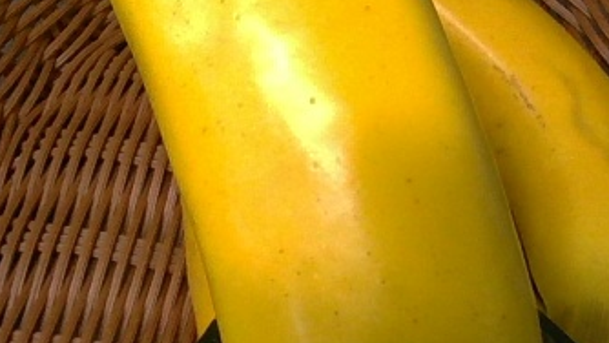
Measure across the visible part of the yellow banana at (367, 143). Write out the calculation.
Physical span ≈ 3.4 cm
Edges: (178, 190), (474, 118)
Span in pixels = sqrt((474 - 178)^2 + (190 - 118)^2) = 305 px
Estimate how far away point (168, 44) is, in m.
0.079
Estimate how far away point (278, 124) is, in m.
0.074
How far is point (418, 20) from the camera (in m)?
0.080
